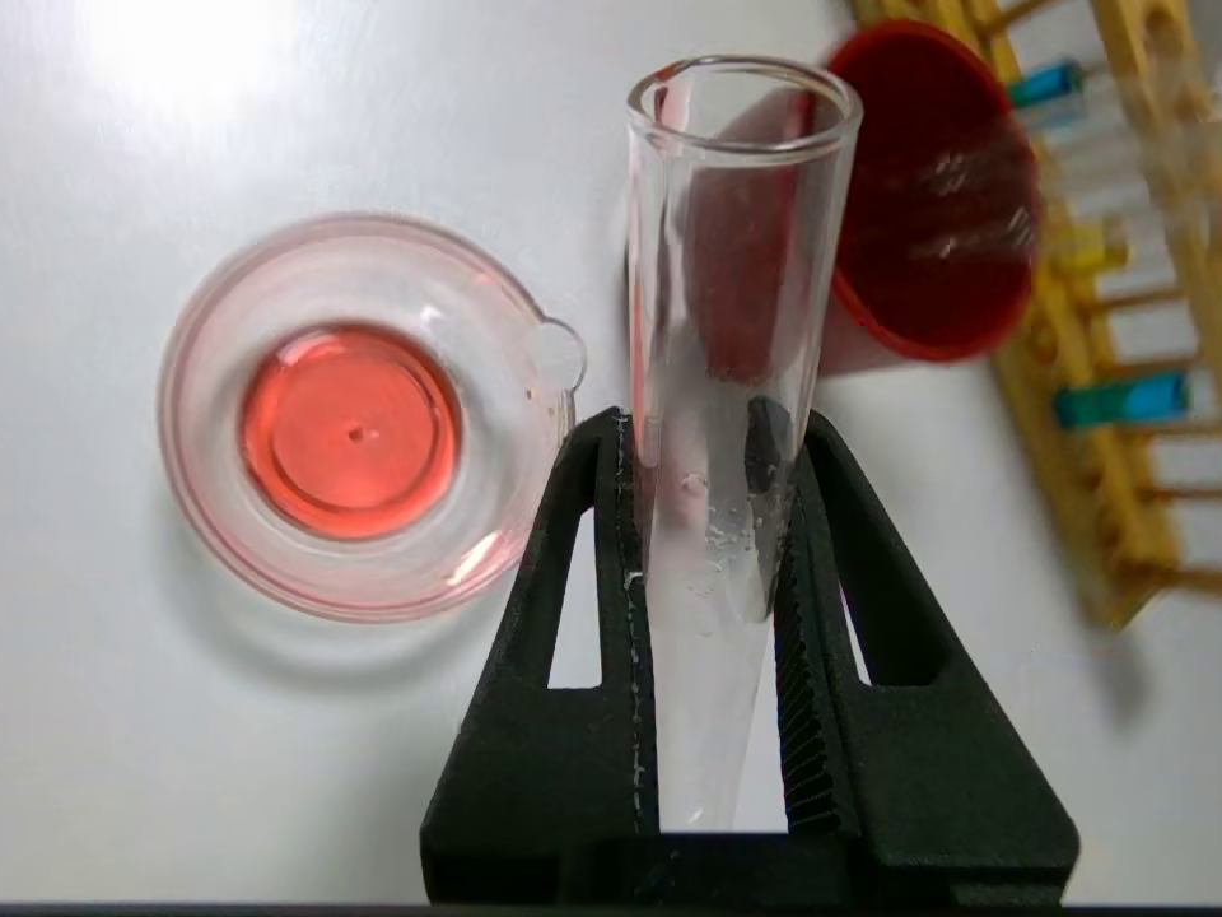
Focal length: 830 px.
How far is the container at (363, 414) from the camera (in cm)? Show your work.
Actual size ≈ 10.5 cm
Opposite edges: (282, 602), (433, 226)
Apparent size = √((433 - 282)² + (602 - 226)²) = 405 px
Distance = focal length × actual size / apparent size = 830 × 10.5 / 405 = 21.5 cm
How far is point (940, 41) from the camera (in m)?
0.196
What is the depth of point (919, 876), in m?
0.098
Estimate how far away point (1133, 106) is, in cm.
24.8
